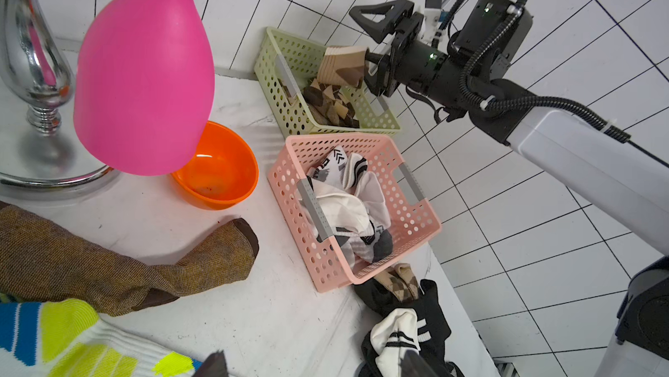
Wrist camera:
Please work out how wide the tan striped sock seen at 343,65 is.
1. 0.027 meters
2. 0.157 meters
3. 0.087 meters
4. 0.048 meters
3
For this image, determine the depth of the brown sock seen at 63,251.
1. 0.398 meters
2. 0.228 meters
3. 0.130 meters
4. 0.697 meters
2
